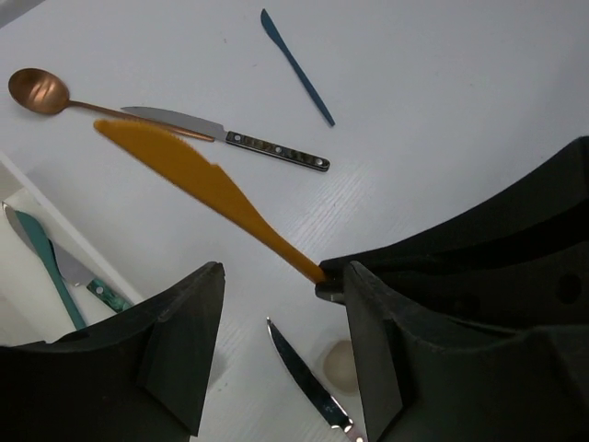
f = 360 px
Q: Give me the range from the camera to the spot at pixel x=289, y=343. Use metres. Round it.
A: It's about 0.34 m away.
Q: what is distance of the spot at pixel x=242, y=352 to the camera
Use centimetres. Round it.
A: About 33 cm.
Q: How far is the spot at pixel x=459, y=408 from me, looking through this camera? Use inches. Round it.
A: 2 in, roughly.
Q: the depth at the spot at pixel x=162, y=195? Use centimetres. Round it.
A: That's 37 cm.
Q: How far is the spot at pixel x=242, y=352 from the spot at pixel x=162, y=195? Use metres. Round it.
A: It comes to 0.18 m.
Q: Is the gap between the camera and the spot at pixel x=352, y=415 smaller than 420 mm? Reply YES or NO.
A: YES
